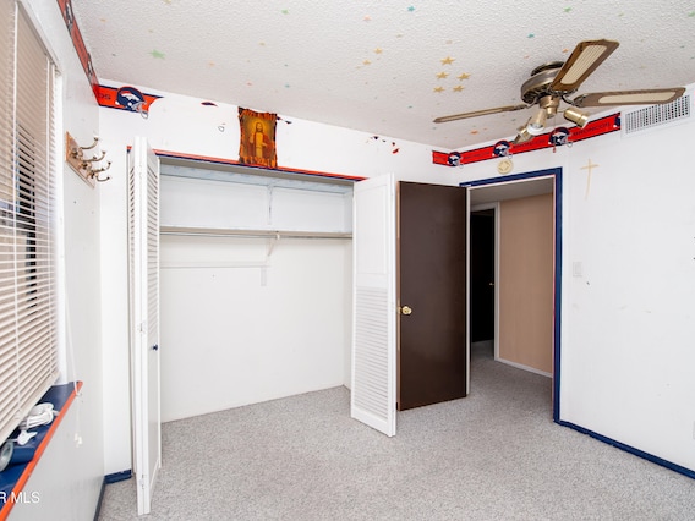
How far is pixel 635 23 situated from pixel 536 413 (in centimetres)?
291

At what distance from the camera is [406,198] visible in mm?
3102

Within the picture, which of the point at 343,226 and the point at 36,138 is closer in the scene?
the point at 36,138

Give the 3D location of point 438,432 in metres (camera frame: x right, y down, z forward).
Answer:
(0.74, 1.39, 2.73)

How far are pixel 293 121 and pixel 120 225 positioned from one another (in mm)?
1505

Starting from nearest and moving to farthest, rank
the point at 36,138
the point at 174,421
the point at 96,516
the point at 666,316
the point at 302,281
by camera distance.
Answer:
the point at 36,138 → the point at 96,516 → the point at 666,316 → the point at 174,421 → the point at 302,281

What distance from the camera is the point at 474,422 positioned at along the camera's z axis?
114 inches

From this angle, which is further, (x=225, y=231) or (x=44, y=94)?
(x=225, y=231)

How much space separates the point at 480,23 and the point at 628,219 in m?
1.88

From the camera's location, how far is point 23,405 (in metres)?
1.03

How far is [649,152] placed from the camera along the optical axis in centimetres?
240

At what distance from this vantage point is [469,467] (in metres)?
2.28

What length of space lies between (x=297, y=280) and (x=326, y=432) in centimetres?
142

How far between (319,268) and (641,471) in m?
2.92

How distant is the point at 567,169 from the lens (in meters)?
2.88

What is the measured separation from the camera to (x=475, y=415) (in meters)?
3.02

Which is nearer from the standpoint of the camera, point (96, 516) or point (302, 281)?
point (96, 516)

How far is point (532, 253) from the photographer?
13.8ft

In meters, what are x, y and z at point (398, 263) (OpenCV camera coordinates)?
(0.46, 0.03, 3.07)

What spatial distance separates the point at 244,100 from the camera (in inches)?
98.4

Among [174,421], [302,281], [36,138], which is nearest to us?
[36,138]

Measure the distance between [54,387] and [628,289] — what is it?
11.4 feet

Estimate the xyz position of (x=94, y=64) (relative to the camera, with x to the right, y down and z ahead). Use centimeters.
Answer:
(-152, -118, 202)
